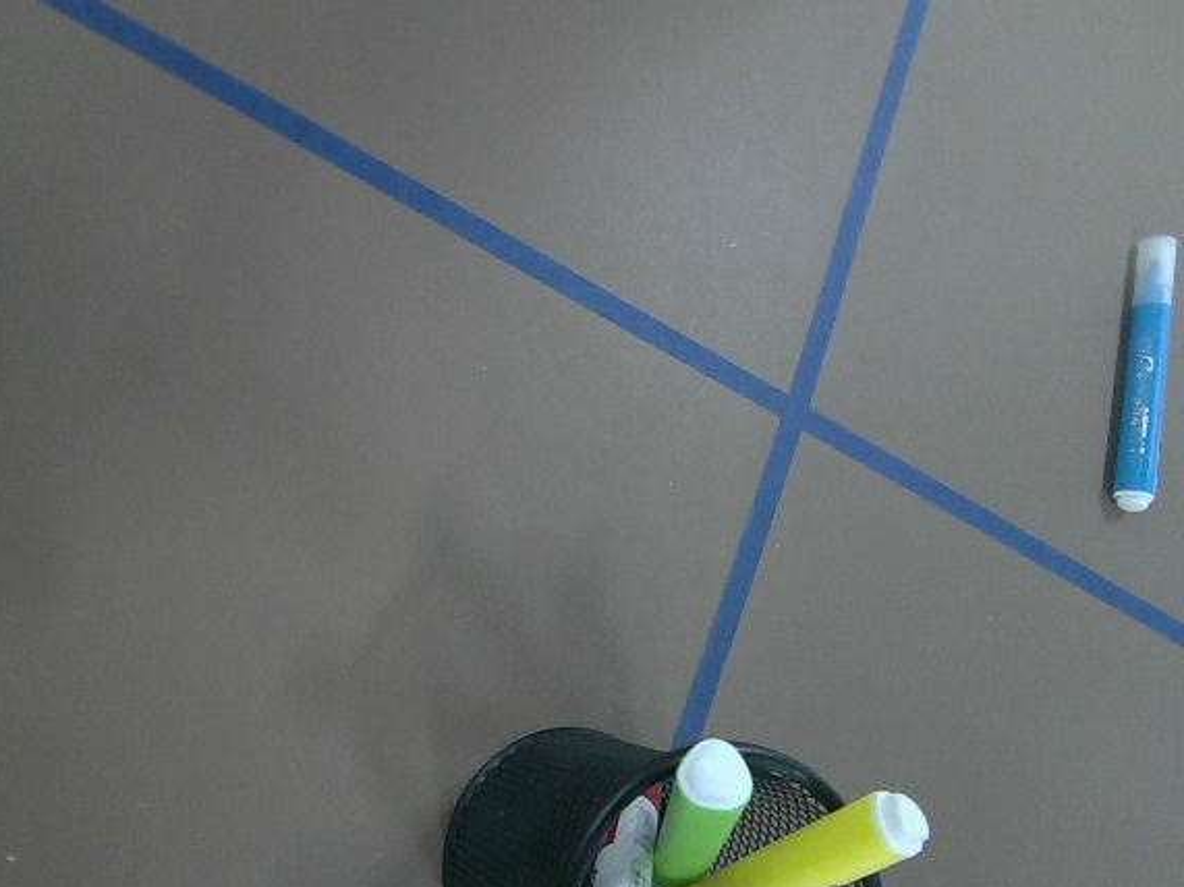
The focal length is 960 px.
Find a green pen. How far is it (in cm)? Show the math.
Location: (712, 782)
Opposite edges: (668, 808), (733, 829)
Apparent size = sqrt((733 - 668)**2 + (829 - 808)**2) = 68 px
Physical size ~ 1.6 cm
Depth = focal length * physical size / apparent size = 960 * 1.6 / 68 = 22.6 cm
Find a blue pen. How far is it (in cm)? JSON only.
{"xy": [1153, 274], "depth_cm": 44.2}
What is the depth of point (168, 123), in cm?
30.0
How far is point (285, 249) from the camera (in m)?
0.307
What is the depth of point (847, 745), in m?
0.356
